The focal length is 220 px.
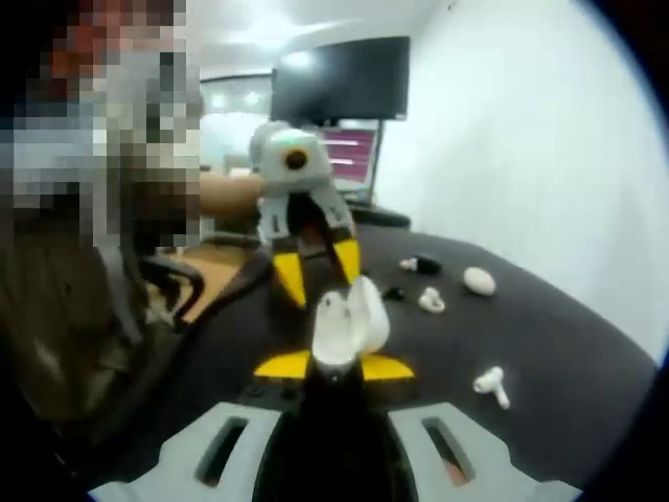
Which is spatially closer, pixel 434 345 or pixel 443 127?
pixel 434 345

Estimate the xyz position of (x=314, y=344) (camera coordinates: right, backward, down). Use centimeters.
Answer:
(-1.0, -10.5, 4.6)

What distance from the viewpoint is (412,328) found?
0.174 metres

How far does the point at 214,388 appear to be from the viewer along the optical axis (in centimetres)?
8.8

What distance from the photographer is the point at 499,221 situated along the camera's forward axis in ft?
2.081

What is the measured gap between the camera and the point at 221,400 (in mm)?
82

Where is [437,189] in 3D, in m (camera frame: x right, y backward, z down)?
(0.573, -1.108, -0.350)

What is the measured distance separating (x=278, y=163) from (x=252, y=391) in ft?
0.638

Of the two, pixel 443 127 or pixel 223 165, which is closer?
pixel 443 127

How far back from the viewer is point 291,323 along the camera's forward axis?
0.163m

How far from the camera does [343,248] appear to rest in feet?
0.625

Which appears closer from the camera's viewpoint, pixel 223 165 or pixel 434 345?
pixel 434 345

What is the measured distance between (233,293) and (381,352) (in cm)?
14.0

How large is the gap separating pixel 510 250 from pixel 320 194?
69.0 cm

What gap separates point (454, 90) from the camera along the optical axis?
830mm

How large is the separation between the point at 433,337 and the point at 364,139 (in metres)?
0.767

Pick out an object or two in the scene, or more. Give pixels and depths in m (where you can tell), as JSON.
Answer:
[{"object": "dark tabletop", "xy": [564, 366]}, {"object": "open charging case", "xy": [348, 319], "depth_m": 0.122}, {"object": "closed white case", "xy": [479, 280], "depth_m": 0.263}, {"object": "stemmed earphone", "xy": [491, 384], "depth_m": 0.095}]

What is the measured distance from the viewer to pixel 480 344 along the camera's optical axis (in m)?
0.151
